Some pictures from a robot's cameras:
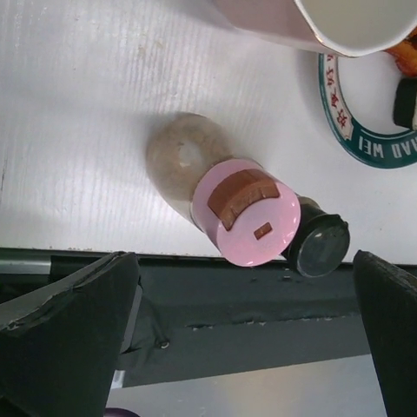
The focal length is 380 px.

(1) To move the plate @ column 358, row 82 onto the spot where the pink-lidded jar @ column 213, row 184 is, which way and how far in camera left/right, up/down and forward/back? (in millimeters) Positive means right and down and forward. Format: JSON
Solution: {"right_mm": -104, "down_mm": 89, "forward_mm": -108}
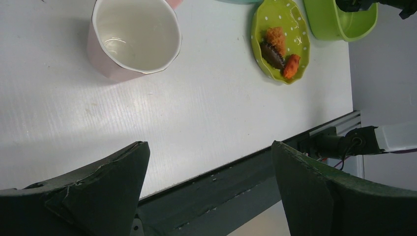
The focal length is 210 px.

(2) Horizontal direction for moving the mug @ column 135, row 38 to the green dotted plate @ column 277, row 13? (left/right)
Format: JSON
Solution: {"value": "right"}
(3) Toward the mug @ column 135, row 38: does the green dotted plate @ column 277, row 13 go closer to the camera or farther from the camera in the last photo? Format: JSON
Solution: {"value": "closer"}
